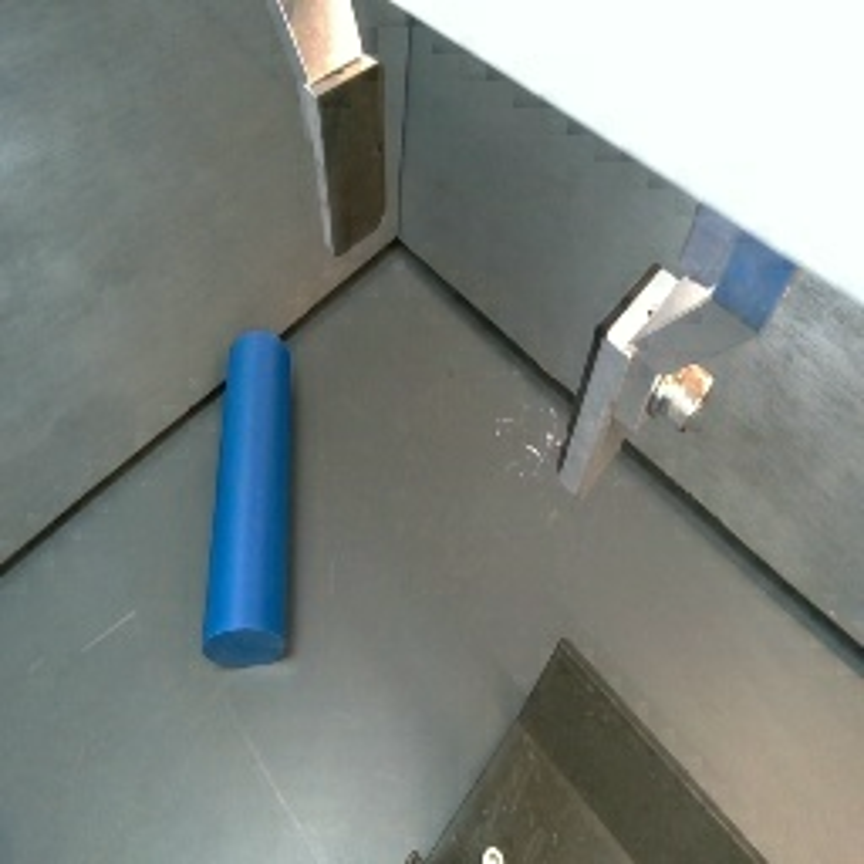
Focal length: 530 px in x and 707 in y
Any idea how wide the blue cylinder is? -> around 3.7 centimetres
distance from camera to the blue cylinder? -> around 25.9 centimetres
